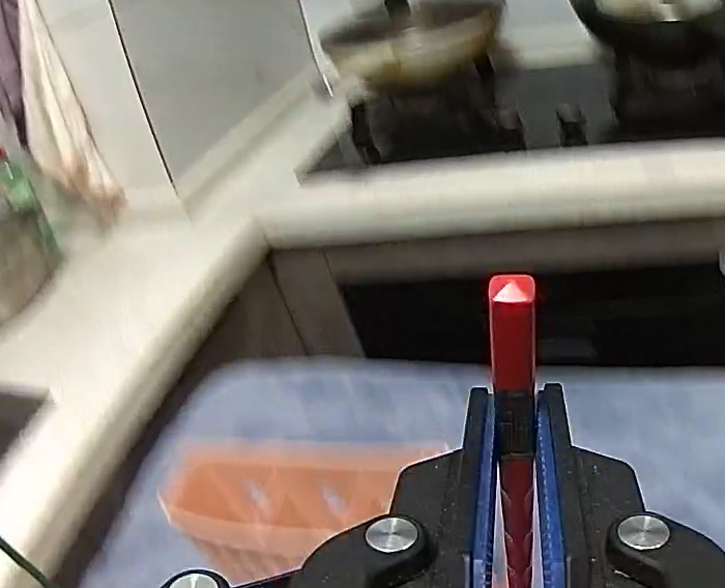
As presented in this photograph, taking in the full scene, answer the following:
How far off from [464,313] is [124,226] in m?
0.60

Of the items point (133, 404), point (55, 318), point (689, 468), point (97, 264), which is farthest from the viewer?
point (97, 264)

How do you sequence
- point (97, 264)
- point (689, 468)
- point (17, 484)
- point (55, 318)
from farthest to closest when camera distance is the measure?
1. point (97, 264)
2. point (55, 318)
3. point (17, 484)
4. point (689, 468)

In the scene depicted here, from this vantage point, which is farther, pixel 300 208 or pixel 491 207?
pixel 300 208

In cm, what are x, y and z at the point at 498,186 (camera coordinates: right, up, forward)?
(17.4, 13.9, 80.8)

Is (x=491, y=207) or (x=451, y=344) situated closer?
(x=491, y=207)

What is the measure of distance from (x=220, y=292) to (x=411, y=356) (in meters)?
0.34

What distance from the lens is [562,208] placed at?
76.9cm

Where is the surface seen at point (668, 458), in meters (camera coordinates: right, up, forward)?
(0.234, -0.134, 0.453)

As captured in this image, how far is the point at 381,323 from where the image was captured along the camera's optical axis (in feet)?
3.32

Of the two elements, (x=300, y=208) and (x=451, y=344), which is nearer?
(x=300, y=208)

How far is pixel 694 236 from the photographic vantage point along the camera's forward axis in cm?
74.3

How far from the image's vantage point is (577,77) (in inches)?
41.99

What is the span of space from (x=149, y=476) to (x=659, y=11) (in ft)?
2.86

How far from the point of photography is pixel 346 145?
1.06m

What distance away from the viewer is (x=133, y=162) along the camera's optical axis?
0.97 metres

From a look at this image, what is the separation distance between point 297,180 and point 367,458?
690 millimetres

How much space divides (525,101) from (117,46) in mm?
671

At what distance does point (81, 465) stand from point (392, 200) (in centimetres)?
51.8

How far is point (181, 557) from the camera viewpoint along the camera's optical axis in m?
0.53

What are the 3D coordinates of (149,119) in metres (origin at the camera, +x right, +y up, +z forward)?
(-0.333, 0.252, 0.915)

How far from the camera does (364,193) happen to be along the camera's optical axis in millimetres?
901

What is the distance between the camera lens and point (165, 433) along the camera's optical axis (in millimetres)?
725
